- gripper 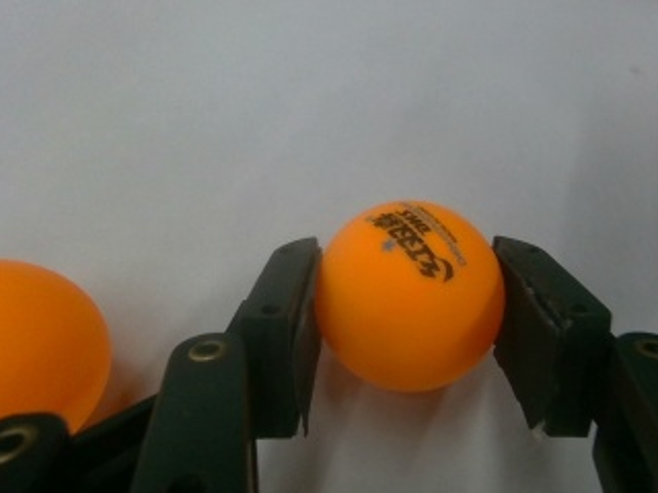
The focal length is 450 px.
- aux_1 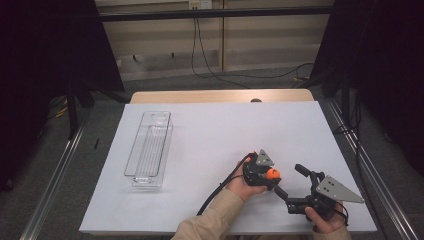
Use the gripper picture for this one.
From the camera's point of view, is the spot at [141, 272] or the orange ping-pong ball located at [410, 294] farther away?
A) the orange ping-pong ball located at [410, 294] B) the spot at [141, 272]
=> B
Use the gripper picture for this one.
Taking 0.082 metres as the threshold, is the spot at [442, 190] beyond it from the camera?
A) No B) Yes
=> B
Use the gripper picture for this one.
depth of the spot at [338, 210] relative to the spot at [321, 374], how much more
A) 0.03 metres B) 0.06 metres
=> A
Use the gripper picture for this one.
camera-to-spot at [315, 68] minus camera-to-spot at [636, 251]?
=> 0.04 metres
